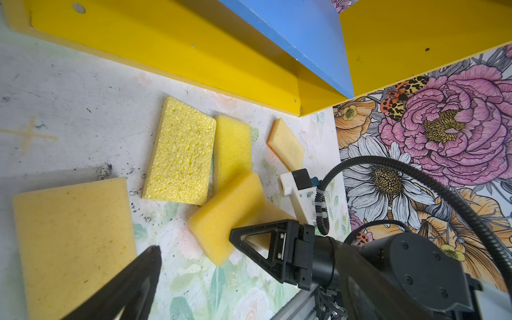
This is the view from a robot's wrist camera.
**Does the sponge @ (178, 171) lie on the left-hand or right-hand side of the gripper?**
left

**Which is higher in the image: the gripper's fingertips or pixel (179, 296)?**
the gripper's fingertips

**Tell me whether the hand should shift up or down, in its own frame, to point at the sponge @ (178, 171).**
down

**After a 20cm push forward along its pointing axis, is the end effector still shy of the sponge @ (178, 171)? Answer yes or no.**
no

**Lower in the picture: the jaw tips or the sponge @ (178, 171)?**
the jaw tips

